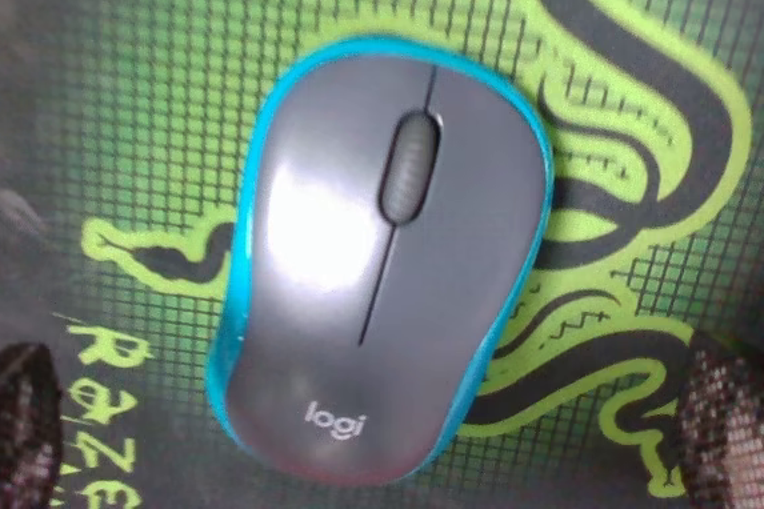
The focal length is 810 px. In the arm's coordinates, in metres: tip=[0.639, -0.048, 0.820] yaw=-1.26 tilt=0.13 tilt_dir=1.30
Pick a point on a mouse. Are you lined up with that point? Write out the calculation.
Mouse: pixel (398, 188)
Spot straight below the gripper: (366, 302)
Error right in the picture ≈ 0.005 m
Error up in the picture ≈ 0.021 m
Picture right, in the arm's axes = (cos(yaw), sin(yaw)) = (cos(-1.26), sin(-1.26)) = (0.306, -0.952)
Picture up, in the arm's axes = (-sin(yaw), cos(yaw)) = (0.952, 0.306)
Move = error right · picture right + error up · picture up = 0.005 · (0.306, -0.952) + 0.021 · (0.952, 0.306) = (0.022, 0.002) m
Goal = tip + move = (0.639, -0.048) + (0.022, 0.002) = (0.661, -0.046) m
Distance to move = √(0.022² + 0.002²) = 0.022 m
Lined up (within 0.02 m)? 0.022 ≥ 0.02, so no
